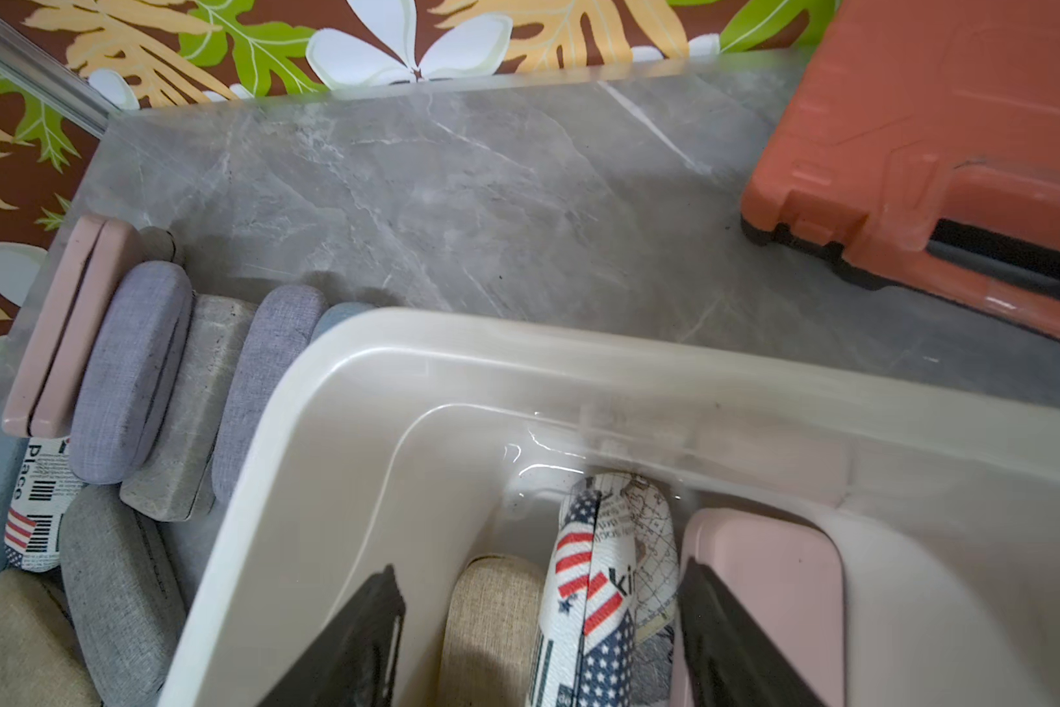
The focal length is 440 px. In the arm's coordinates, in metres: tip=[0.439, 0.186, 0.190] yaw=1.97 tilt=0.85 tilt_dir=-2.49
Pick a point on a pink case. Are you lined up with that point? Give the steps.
Pink case: at (773, 559)
Going straight down, the gripper lands at: (584, 566)
Offset right in the picture ≈ 0.076 m
Offset up in the picture ≈ 0.002 m
Picture right, in the arm's axes = (cos(yaw), sin(yaw)) = (cos(1.97), sin(1.97)) = (-0.389, 0.921)
Picture up, in the arm's axes = (-sin(yaw), cos(yaw)) = (-0.921, -0.389)
Move = offset right · picture right + offset up · picture up = 0.076 · (-0.389, 0.921) + 0.002 · (-0.921, -0.389) = (-0.031, 0.069) m
Goal = tip + move = (0.439, 0.186) + (-0.031, 0.069) = (0.408, 0.255) m
Length of the move = √((-0.031)² + 0.069²) = 0.076 m
Lined up (within 0.02 m)? 0.076 ≥ 0.02, so no
